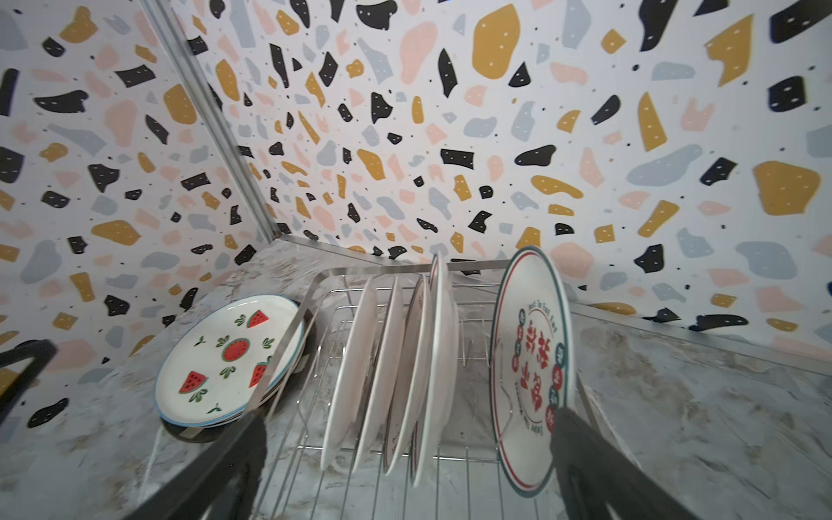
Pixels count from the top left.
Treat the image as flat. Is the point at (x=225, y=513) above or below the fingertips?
Below.
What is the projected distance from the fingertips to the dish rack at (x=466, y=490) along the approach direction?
4.1 inches.
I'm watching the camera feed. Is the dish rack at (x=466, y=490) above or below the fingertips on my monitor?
Below.
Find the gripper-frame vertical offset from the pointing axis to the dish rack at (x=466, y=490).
Down: 9.7 inches.
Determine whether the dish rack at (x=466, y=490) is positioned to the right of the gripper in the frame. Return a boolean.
True
